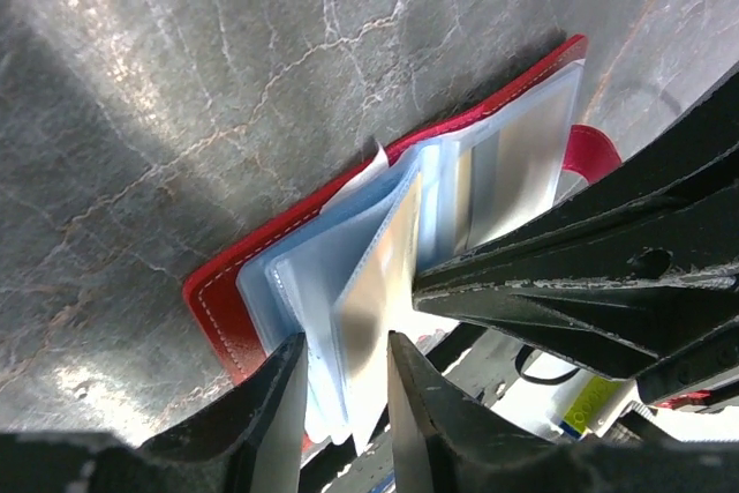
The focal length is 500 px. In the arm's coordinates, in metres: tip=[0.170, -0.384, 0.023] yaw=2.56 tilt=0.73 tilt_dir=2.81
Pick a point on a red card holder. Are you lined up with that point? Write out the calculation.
Red card holder: pixel (210, 291)
Spot straight below the gripper: (346, 340)
Gap right in the picture ≈ -0.032 m
Gap up in the picture ≈ 0.030 m
Picture right, in the arm's axes = (cos(yaw), sin(yaw)) = (cos(2.56), sin(2.56)) = (-0.836, 0.549)
Picture up, in the arm's axes = (-sin(yaw), cos(yaw)) = (-0.549, -0.836)
Move = gap right * picture right + gap up * picture up = -0.032 * (-0.836, 0.549) + 0.030 * (-0.549, -0.836) = (0.010, -0.043) m
Target = tip + move = (0.170, -0.384) + (0.010, -0.043) = (0.180, -0.427) m
Length of the move = sqrt(0.010^2 + (-0.043)^2) = 0.044 m
Lined up (within 0.02 m)? 0.044 >= 0.02, so no
